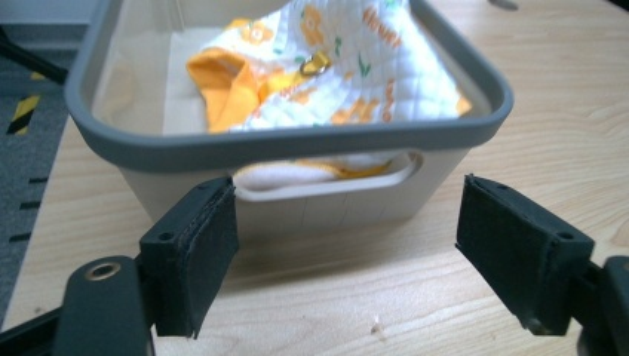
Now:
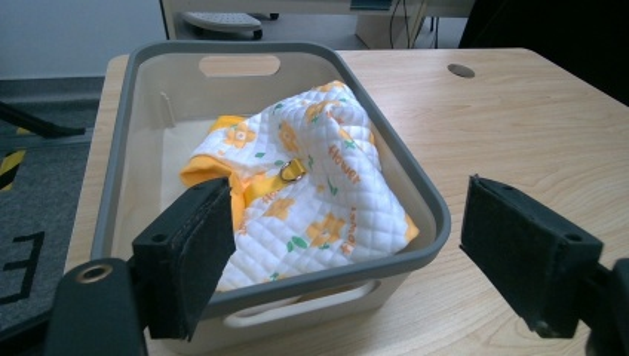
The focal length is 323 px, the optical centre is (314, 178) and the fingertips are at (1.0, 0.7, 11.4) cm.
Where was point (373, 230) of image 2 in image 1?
[416, 100]
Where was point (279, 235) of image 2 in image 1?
[299, 119]
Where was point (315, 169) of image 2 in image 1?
[343, 52]
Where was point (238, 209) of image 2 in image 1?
[251, 104]
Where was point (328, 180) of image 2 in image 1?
[359, 58]
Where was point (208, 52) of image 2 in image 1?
out of view
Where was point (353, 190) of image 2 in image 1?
[392, 57]
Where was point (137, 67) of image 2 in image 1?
out of view
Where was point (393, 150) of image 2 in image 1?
[437, 35]
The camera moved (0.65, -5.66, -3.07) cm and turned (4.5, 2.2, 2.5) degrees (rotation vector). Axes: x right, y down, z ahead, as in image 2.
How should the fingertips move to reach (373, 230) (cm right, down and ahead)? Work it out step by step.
Same point in image 1: (416, 100)
Lens distortion: small
Without the rotation = (416, 100) rotated by (-4.5, -2.2, -2.5) degrees = (398, 123)
Parallax in y = 123 − 230 = -107 px
Pixels from centre = 123 − 178 = -55 px
Depth = (focal length × move down − pixels from centre × move ahead) / parallax = (323 × (-5.66) − (-55) × (-3.07)) / (-107) = (-1828.18 − 168.85) / (-107) = -1997.03 / (-107) = 18.7 cm
Right of the camera = (x − centre x) × depth / focal length = (373 − 314) × 18.7 / 323 = 3.4 cm
Down from the camera = (y − centre y) × depth / focal length = (230 − 178) × 18.7 / 323 = 3.0 cm
Offset = (right, down, depth) − fingertips = (3.4, 3.0, 18.7) − (1.0, 0.7, 11.4) = (2.4, 2.3, 7.3) cm
Between the fingers? no
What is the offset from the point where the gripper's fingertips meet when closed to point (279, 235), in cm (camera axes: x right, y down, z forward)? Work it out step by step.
Same point in image 1: (299, 119)
Lens distortion: small
Without the rotation = (299, 119) rotated by (-4.5, -2.2, -2.5) degrees = (285, 146)
Parallax in y = 146 − 235 = -89 px
Pixels from centre = 146 − 178 = -32 px
Depth = (focal length × move down − pixels from centre × move ahead) / parallax = (323 × (-5.66) − (-32) × (-3.07)) / (-89) = (-1828.18 − 98.24) / (-89) = -1926.42 / (-89) = 21.6 cm
Right of the camera = (x − centre x) × depth / focal length = (279 − 314) × 21.6 / 323 = -2.3 cm
Down from the camera = (y − centre y) × depth / focal length = (235 − 178) × 21.6 / 323 = 3.8 cm
Offset = (right, down, depth) − fingertips = (-2.3, 3.8, 21.6) − (1.0, 0.7, 11.4) = (-3.3, 3.1, 10.2) cm
Between the fingers? no
